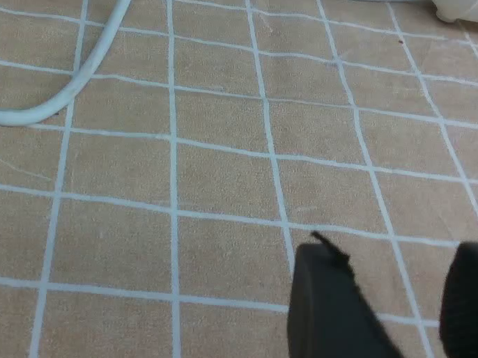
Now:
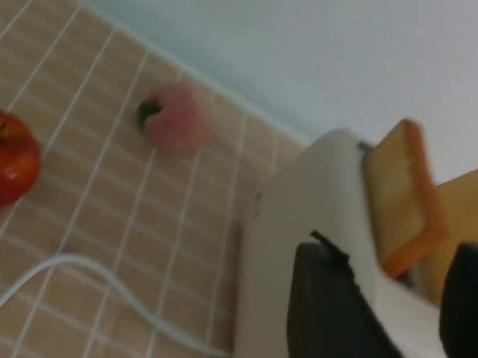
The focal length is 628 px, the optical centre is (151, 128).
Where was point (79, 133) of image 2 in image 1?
out of view
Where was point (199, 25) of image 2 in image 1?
out of view
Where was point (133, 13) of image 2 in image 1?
out of view
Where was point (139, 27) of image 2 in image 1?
out of view
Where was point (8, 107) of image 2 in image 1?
out of view
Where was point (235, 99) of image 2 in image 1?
out of view
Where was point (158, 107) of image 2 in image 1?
out of view
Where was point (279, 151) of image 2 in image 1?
out of view
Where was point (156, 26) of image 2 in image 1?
out of view
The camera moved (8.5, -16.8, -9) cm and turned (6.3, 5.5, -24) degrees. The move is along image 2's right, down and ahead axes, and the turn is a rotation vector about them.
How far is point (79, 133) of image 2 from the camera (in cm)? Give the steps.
Same point in image 1: out of view, so can't triangulate
Estimated depth ~ 62.2 cm
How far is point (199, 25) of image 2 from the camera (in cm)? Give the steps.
Same point in image 1: out of view, so can't triangulate
Estimated depth ~ 74.4 cm
